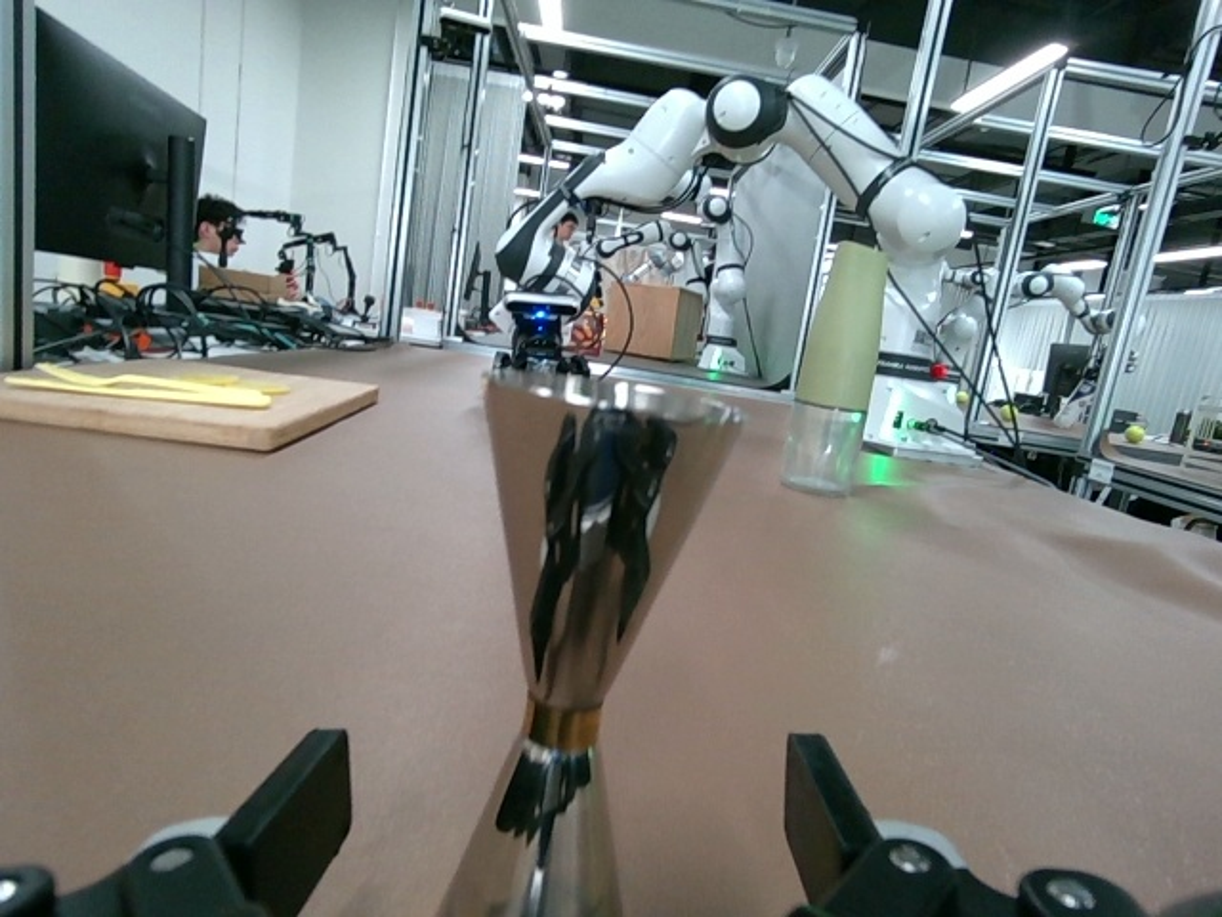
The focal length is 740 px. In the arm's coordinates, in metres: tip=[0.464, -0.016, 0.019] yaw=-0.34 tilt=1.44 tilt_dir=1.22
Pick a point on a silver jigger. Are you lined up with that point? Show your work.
Silver jigger: pixel (608, 467)
Spot straight below the gripper: (570, 746)
Offset right in the picture ≈ -0.001 m
Offset up in the picture ≈ -0.040 m (as if seen from straight overhead; perspective puts the point's pixel above the landing spot)
Picture right, in the arm's axes = (cos(yaw), sin(yaw)) = (cos(-0.34), sin(-0.34)) = (0.943, -0.333)
Picture up, in the arm's axes = (-sin(yaw), cos(yaw)) = (0.333, 0.943)
Move = offset right * picture right + offset up * picture up = -0.001 * (0.943, -0.333) + (-0.040) * (0.333, 0.943) = (-0.014, -0.037) m
Goal = tip + move = (0.464, -0.016) + (-0.014, -0.037) = (0.450, -0.053) m
Length of the move = sqrt((-0.014)^2 + (-0.037)^2) = 0.040 m
Lined up (within 0.02 m)? 0.040 >= 0.02, so no
